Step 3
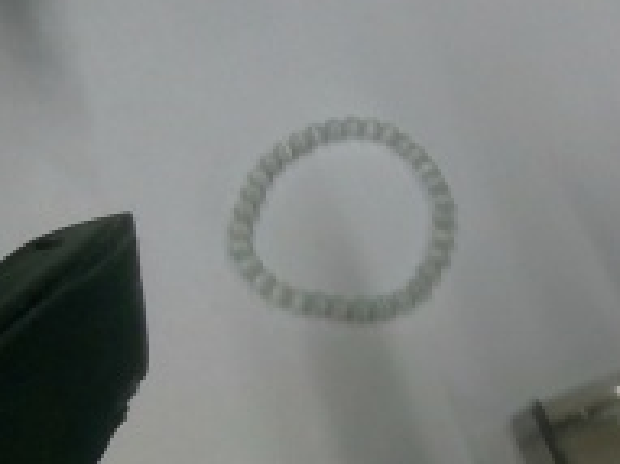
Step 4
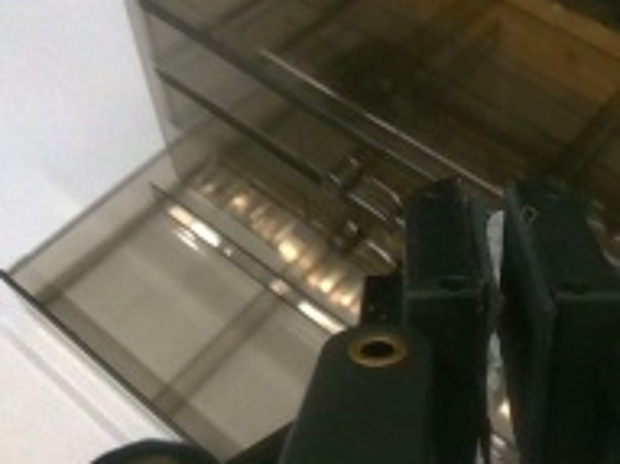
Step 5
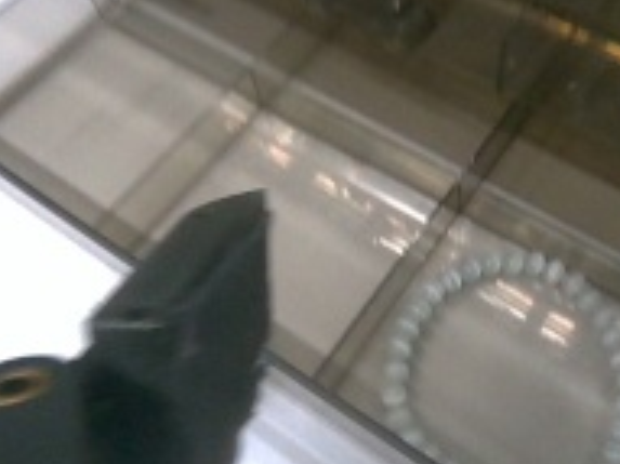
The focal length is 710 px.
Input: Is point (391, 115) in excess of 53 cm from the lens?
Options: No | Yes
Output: No
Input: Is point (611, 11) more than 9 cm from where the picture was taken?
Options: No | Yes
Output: Yes
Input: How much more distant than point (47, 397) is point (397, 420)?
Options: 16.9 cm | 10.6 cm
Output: 10.6 cm
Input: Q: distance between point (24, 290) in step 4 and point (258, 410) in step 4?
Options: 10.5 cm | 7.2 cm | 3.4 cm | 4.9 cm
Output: 10.5 cm
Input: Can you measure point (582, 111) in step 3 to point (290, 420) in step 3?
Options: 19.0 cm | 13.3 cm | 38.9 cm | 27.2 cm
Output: 13.3 cm
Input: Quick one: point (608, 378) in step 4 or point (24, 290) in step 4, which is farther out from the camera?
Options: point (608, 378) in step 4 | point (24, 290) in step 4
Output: point (24, 290) in step 4
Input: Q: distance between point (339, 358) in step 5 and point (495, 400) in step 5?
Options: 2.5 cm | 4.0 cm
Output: 4.0 cm
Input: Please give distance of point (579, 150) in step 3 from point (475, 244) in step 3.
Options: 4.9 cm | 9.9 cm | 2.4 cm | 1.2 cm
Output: 4.9 cm
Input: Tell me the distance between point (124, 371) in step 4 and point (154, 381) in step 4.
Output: 1.2 cm.
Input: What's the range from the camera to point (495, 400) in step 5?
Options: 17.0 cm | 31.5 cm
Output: 17.0 cm
